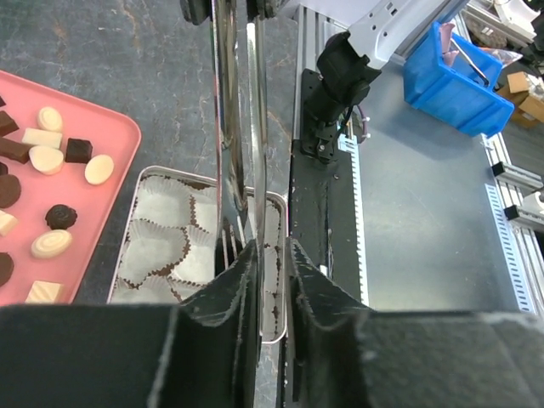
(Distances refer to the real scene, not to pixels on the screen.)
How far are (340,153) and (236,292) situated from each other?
0.528 meters

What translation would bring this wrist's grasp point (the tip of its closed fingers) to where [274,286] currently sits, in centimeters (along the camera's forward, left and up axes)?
(25.8, 0.0, -8.1)

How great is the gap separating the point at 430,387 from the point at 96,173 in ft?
1.397

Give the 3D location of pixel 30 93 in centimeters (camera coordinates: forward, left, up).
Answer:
(41.0, 30.7, 13.9)

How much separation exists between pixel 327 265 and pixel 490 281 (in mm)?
351

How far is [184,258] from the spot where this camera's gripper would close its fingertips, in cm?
24.8

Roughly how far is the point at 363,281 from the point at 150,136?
36.7 cm

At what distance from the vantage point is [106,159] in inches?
15.64

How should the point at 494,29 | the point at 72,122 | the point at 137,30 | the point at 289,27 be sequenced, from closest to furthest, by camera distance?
the point at 72,122, the point at 137,30, the point at 289,27, the point at 494,29

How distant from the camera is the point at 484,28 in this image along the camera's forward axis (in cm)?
121.3

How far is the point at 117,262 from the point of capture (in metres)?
0.338

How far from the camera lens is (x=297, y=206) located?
50.5cm

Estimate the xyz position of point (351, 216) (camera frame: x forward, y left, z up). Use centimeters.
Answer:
(53.7, -12.0, -1.8)

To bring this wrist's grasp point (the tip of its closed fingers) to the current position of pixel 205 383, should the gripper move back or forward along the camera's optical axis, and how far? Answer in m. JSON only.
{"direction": "back", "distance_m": 0.100}

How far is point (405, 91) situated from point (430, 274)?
0.429 m

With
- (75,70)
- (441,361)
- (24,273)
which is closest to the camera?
(441,361)

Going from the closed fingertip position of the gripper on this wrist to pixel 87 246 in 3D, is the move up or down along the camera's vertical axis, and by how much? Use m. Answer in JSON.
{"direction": "down", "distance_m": 0.026}

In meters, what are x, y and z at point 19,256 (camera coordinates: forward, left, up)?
(0.335, 0.261, -0.052)

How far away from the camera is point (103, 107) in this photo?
1.407 ft

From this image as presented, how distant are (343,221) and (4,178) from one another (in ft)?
1.421

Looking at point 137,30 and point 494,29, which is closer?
point 137,30

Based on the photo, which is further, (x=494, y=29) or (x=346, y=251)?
(x=494, y=29)

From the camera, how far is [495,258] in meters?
0.642

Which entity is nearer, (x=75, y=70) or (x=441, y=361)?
(x=441, y=361)

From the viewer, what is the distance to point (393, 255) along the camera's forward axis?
1.771ft

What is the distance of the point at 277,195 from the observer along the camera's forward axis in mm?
437

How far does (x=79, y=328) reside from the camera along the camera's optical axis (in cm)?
3.2
